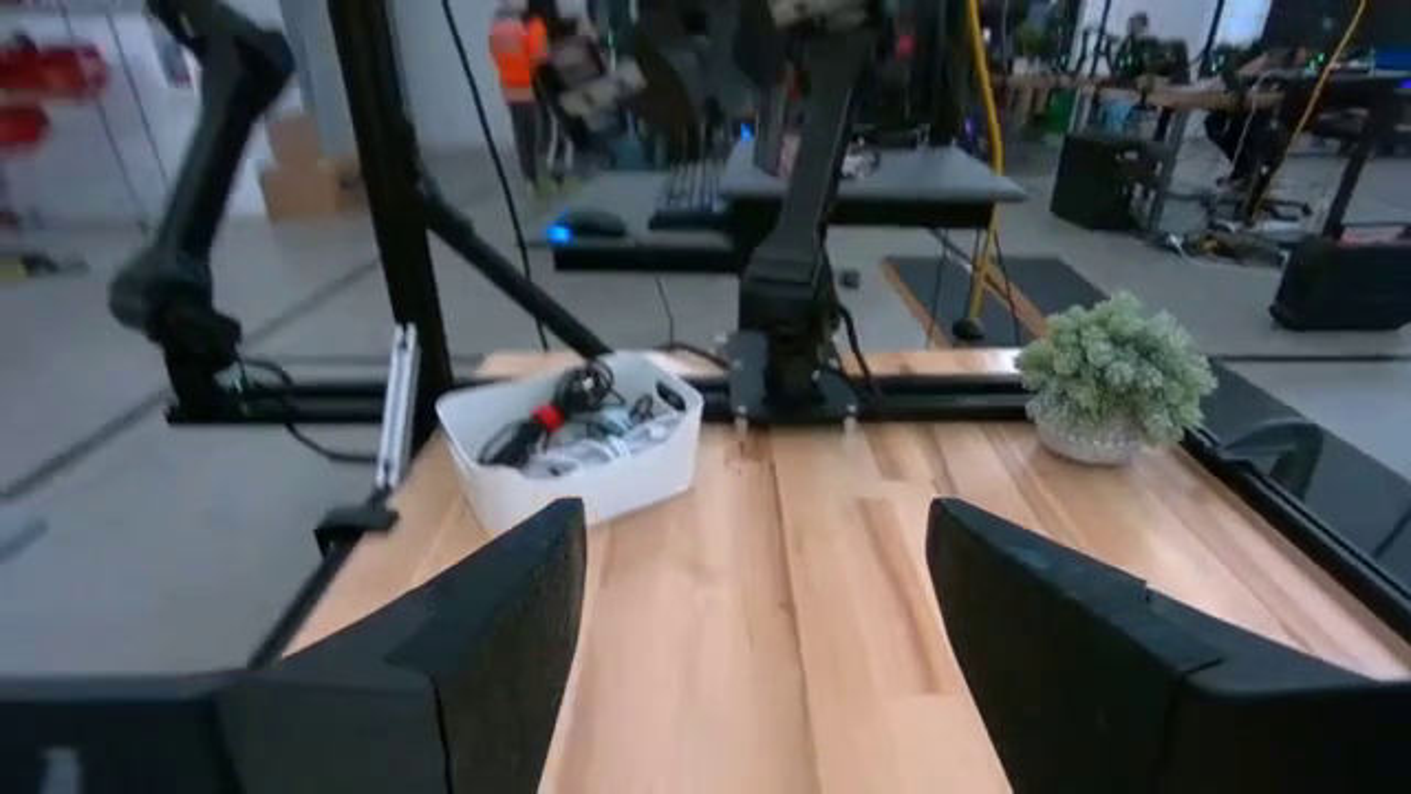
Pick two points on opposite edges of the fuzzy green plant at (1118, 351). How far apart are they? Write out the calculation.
Real size ≈ 11.6 cm
Opposite edges: (1106, 426), (1128, 293)
Size in the image = √((1128 - 1106)² + (426 - 293)²) = 135 px
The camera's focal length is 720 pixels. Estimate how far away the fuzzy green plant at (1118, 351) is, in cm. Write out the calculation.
Distance = focal length × real size / size in the image = 720 × 11.6 / 135 = 61.9 cm
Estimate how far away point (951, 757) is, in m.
0.39
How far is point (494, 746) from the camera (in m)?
0.07
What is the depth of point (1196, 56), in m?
4.37
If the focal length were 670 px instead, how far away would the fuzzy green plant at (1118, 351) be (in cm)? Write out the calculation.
Distance = focal length × real size / size in the image = 670 × 11.6 / 135 = 57.6 cm
